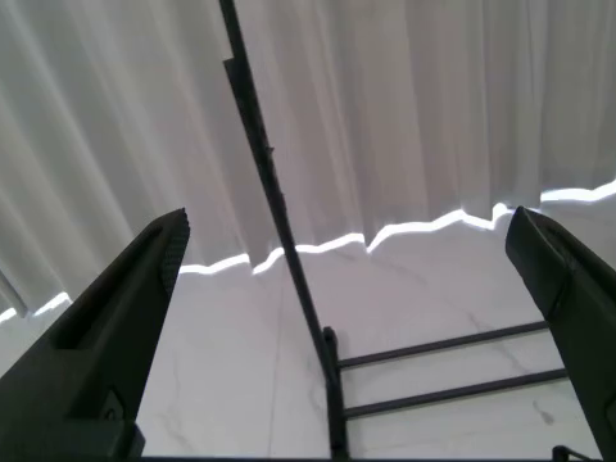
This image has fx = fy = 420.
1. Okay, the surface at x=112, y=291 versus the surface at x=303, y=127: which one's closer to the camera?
the surface at x=112, y=291
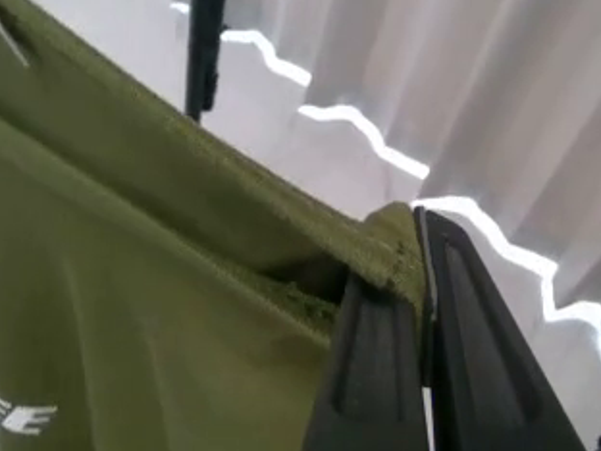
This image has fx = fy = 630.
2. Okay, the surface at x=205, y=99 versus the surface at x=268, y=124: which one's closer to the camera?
the surface at x=205, y=99
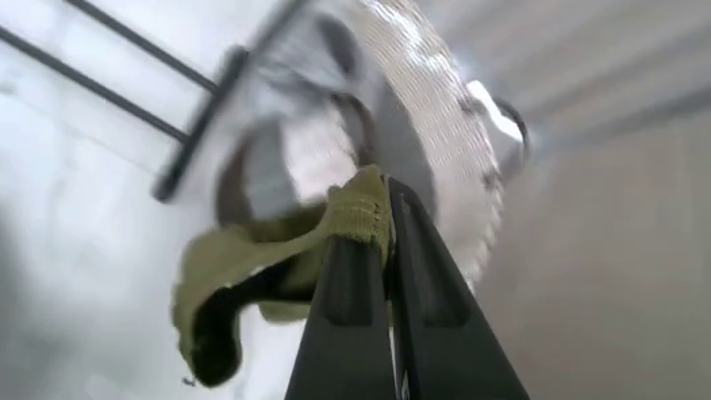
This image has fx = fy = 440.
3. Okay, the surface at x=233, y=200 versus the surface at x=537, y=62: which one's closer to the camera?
the surface at x=233, y=200
